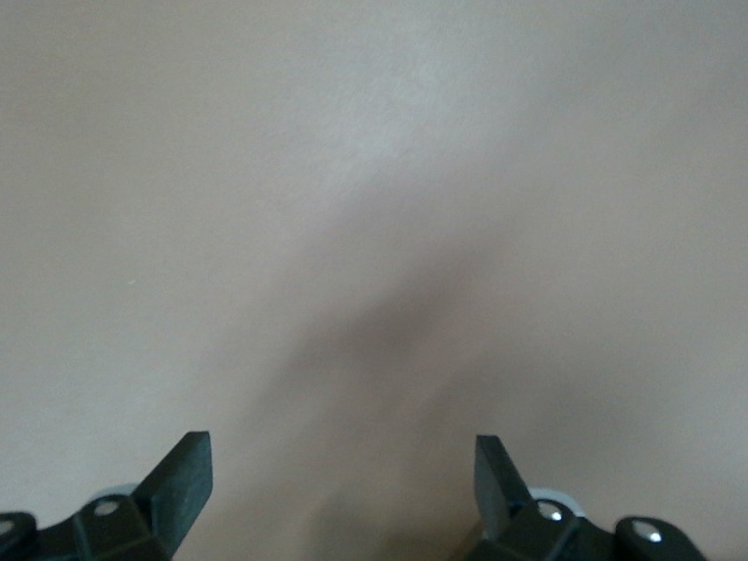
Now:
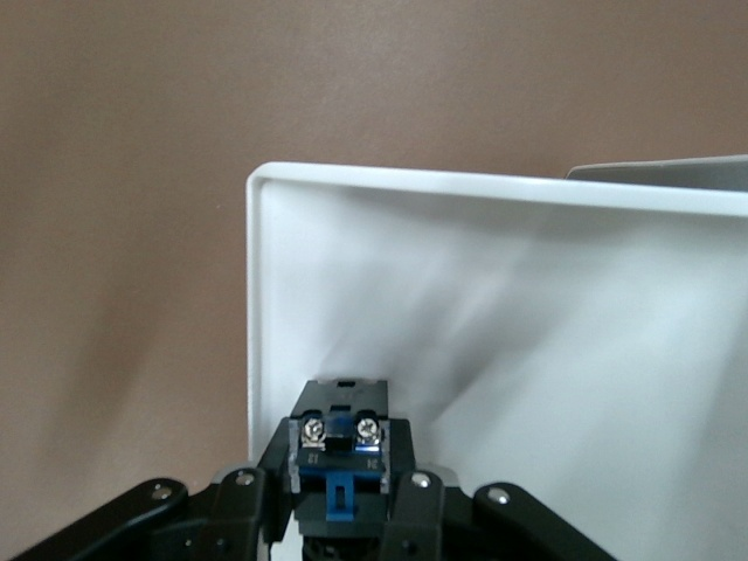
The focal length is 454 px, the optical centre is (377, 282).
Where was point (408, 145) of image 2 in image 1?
[375, 469]
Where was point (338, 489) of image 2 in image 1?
out of view
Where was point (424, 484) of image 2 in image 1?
on the gripper
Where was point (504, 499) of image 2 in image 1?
on the gripper
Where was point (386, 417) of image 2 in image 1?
moved
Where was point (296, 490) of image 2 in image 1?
moved
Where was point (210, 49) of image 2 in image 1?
[234, 372]
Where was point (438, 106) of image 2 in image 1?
[405, 448]
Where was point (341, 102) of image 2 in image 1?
[329, 430]
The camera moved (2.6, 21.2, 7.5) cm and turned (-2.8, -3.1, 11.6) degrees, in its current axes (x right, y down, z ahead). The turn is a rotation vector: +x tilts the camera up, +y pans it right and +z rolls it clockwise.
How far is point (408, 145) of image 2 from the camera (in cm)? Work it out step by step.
In image 1: (375, 469)
Lens distortion: small
Corrected for the turn = (375, 469) rotated by (2.8, 3.1, -11.6) degrees = (434, 438)
Disparity in y = 438 - 145 = 293 px
Pixels from centre = 438 - 282 = 156 px
Depth = (focal length * move down - pixels from centre * move ahead) / disparity = (454 * 21.2 - 156 * 7.5) / 293 = (9624.8 - 1170) / 293 = 8454.8 / 293 = 28.9 cm
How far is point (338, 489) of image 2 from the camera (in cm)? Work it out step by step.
In image 1: out of view, so can't triangulate
Depth ~ 13.0 cm
